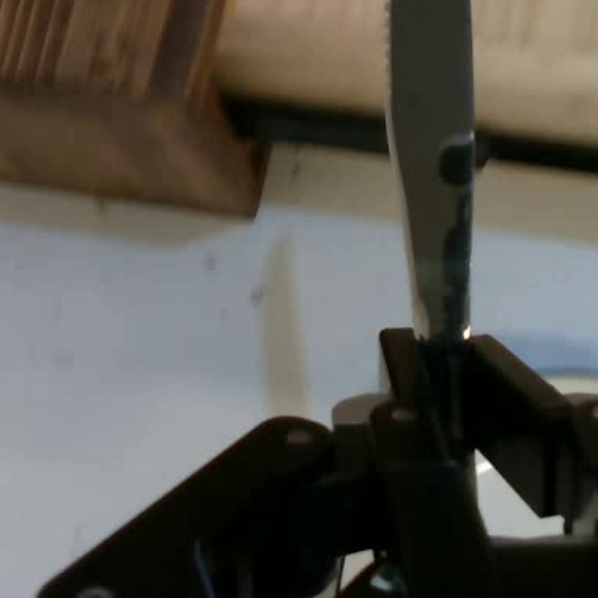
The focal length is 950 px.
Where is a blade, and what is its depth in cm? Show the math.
Location: (430, 114)
Endpoints: (391, 92), (472, 92)
Apparent size = 472 − 391 = 81 px
Actual size ≈ 1.3 cm
Distance = focal length × actual size ÷ apparent size = 950 × 1.3 ÷ 81 = 15.2 cm
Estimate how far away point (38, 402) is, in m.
0.434
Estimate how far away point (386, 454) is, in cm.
12.6
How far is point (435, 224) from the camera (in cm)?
15.9
